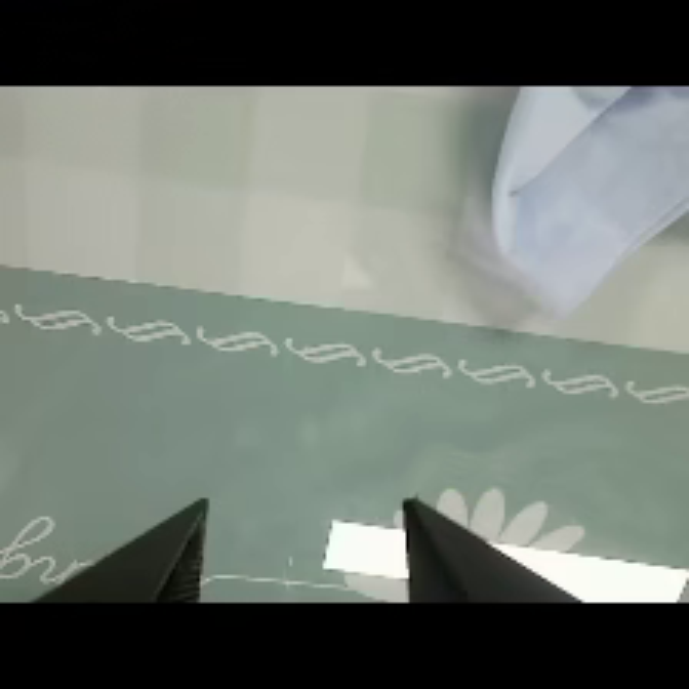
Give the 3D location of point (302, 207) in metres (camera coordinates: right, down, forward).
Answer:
(0.002, -0.068, 0.274)

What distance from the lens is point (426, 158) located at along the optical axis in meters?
0.267

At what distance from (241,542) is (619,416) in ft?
0.591

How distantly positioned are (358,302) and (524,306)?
2.70 inches

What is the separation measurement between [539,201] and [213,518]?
0.196 metres

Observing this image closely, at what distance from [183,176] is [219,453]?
0.120 meters

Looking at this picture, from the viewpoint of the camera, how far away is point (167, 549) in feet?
0.510

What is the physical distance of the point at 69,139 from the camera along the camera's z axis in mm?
263

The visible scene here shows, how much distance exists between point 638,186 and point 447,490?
0.149 m

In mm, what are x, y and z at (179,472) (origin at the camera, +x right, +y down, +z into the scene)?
(-54, 40, 319)

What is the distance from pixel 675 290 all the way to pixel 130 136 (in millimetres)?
225

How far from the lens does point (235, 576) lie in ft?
1.111

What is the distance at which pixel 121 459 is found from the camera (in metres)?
0.318

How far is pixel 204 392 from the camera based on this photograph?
305 mm

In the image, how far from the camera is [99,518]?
0.328 m

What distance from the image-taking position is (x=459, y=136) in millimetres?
264

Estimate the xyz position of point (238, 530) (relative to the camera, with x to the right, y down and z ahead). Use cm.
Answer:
(-2.8, 6.9, 33.0)

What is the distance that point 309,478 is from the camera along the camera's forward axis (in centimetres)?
32.1
